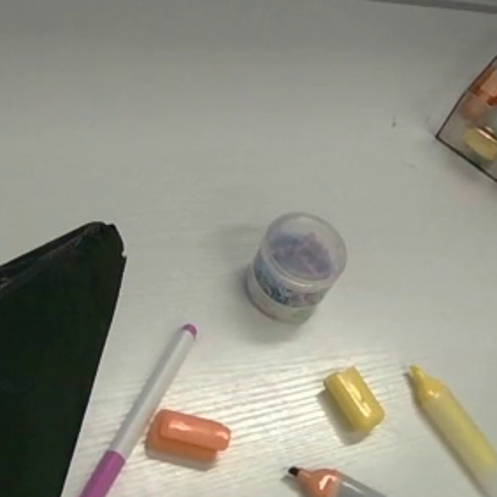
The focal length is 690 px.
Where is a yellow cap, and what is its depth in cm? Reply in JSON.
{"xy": [346, 387], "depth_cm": 45.3}
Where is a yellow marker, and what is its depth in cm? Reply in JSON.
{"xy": [436, 397], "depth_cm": 47.6}
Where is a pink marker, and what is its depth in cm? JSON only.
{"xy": [130, 431], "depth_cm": 39.4}
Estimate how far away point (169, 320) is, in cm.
45.1
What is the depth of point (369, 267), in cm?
54.2
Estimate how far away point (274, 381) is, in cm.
45.2
